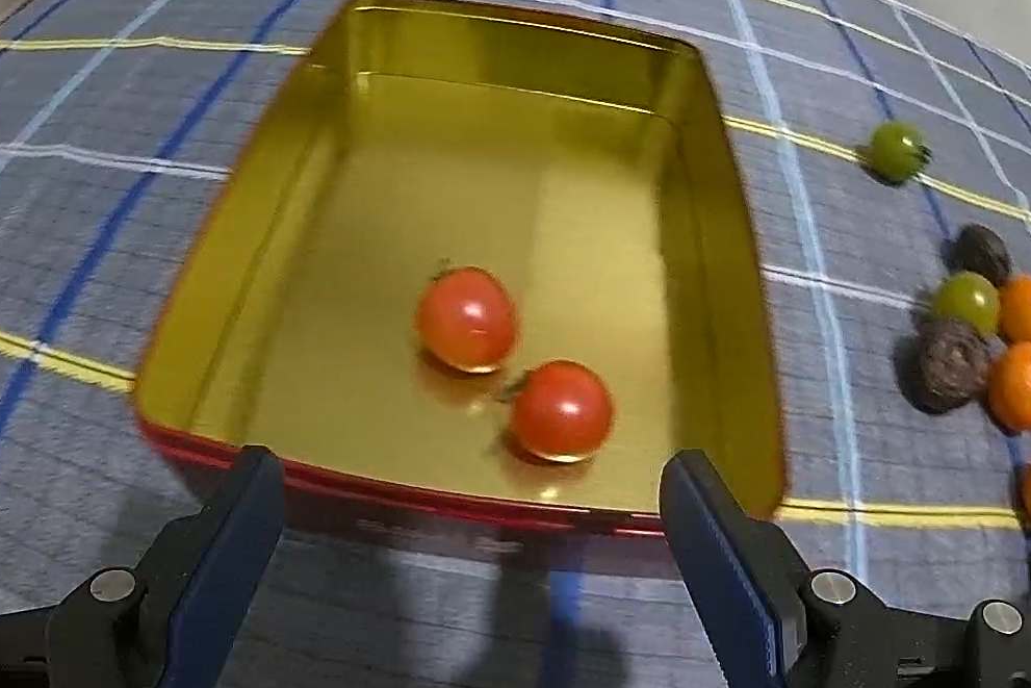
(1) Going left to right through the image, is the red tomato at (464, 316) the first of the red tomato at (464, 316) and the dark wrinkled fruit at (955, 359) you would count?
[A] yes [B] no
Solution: [A]
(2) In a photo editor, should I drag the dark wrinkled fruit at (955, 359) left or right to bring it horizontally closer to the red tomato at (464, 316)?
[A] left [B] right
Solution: [A]
